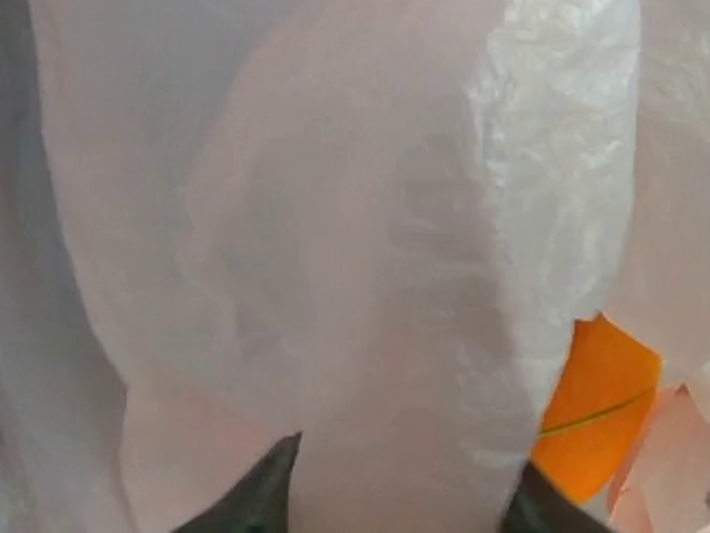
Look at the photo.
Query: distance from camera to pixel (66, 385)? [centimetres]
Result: Approximately 27.1 cm.
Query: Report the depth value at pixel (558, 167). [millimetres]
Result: Pixel (558, 167) sits about 100 mm away.
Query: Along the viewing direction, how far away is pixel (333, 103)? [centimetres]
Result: About 10.7 cm from the camera.
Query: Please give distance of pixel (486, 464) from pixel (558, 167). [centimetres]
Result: Just about 3.7 cm.
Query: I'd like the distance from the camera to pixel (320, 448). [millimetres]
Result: Pixel (320, 448) sits about 115 mm away.
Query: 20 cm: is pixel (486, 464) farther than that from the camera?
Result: no
